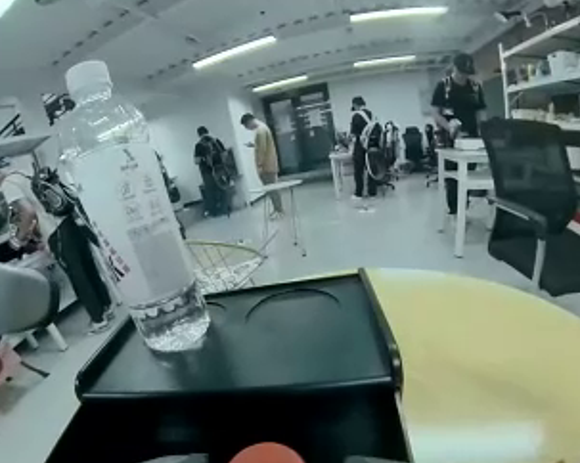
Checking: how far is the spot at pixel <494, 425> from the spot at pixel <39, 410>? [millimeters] 2146
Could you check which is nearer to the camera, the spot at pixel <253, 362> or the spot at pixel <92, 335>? spot at pixel <253, 362>
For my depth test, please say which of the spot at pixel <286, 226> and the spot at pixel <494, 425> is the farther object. spot at pixel <286, 226>
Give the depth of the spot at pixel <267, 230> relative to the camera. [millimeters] 3742
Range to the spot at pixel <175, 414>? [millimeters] 161
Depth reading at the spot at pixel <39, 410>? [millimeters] 1147
